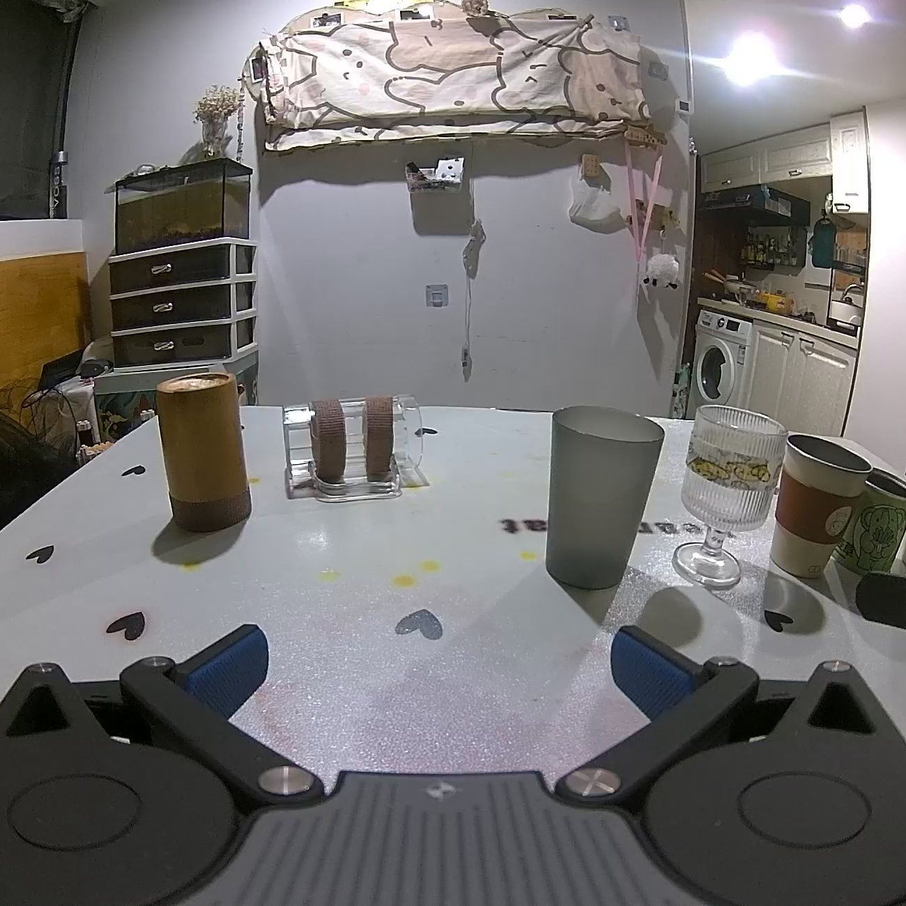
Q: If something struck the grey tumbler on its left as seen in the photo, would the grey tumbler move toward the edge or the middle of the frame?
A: The edge
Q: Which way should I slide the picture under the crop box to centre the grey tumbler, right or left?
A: Left
